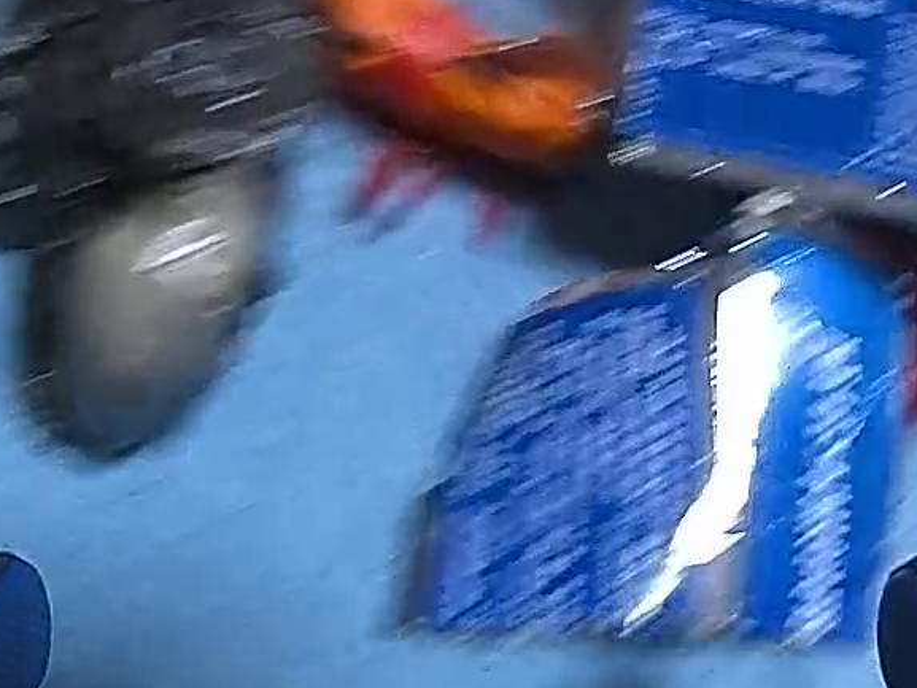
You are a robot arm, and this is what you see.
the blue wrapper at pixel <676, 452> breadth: 8 cm
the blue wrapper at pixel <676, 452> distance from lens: 16 cm
